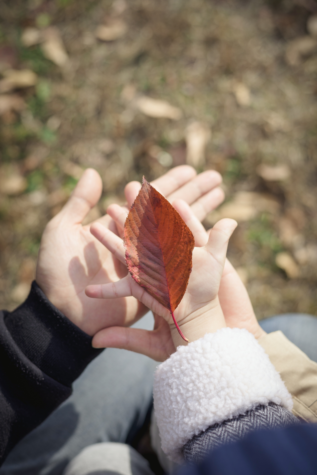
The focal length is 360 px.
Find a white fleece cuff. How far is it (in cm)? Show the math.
Pixel: (212, 386)
Opposite edges: (157, 418), (266, 354)
Apparent size = √((266 − 157)² + (418 − 354)²) = 126 px
Real size ≈ 9.9 cm
Distance from the camera = focal length × real size ÷ apparent size = 360 × 9.9 ÷ 126 = 28.3 cm
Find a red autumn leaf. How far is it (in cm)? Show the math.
Pixel: (158, 248)
Opposite edges: (143, 176), (185, 339)
Apparent size = √((185 − 143)² + (339 − 176)²) = 168 px
Real size ≈ 13.3 cm
Distance from the camera = focal length × real size ÷ apparent size = 360 × 13.3 ÷ 168 = 28.5 cm
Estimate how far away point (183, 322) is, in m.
0.315
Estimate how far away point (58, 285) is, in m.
0.355
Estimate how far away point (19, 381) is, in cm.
33.2
